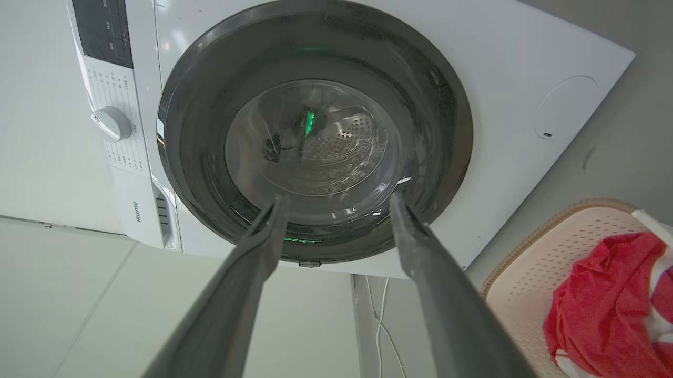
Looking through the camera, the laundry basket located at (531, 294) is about 45 centimetres away.
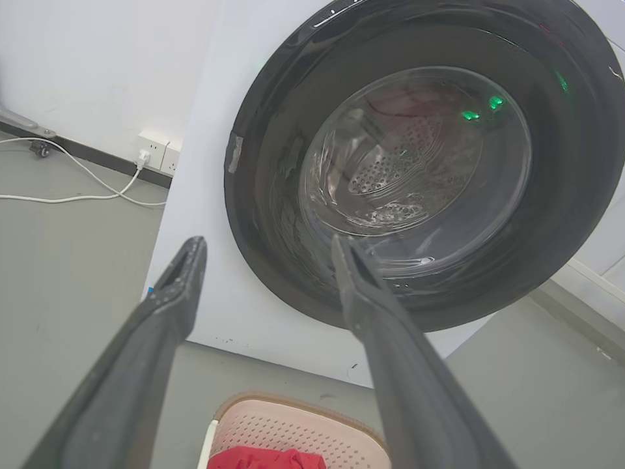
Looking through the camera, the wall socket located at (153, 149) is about 98 centimetres away.
